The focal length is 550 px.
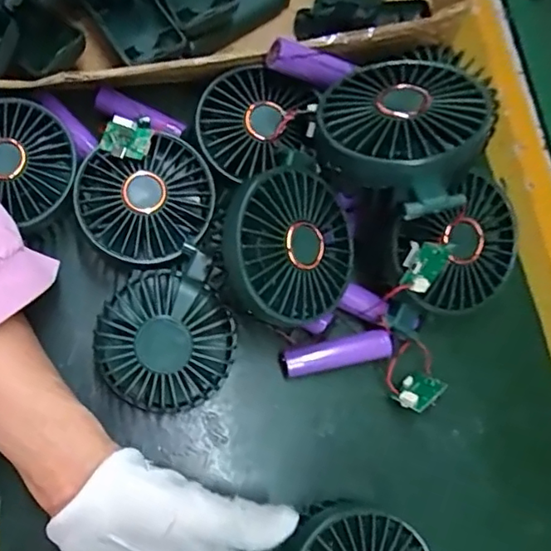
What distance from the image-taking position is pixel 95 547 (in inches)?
10.81

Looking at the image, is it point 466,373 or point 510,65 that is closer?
point 466,373

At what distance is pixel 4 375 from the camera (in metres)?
0.286

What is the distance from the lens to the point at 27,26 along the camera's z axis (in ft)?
1.279

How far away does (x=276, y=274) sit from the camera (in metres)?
0.307

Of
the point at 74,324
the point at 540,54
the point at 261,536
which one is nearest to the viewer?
the point at 261,536

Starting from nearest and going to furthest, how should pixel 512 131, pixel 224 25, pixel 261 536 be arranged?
pixel 261 536 → pixel 224 25 → pixel 512 131

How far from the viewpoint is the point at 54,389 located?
0.294 meters

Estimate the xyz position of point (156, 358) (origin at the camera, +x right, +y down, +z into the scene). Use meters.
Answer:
(-0.069, 0.049, 0.308)

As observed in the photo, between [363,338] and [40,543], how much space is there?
240 mm

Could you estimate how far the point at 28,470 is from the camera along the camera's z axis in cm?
28.2

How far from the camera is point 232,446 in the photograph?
350mm

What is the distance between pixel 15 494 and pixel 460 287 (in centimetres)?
30.5

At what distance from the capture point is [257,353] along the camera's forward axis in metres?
0.367

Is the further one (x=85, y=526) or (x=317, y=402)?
(x=317, y=402)

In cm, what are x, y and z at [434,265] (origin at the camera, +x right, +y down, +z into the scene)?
(8.6, -0.3, 33.7)

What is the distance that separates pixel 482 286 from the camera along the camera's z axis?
0.367 m

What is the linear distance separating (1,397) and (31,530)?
9.3 centimetres

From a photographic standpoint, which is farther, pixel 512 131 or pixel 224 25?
pixel 512 131

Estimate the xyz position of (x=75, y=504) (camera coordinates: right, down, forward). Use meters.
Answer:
(-0.106, 0.123, 0.270)

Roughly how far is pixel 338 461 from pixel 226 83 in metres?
0.256

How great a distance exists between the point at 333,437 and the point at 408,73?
8.78 inches

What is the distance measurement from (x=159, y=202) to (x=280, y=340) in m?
0.119
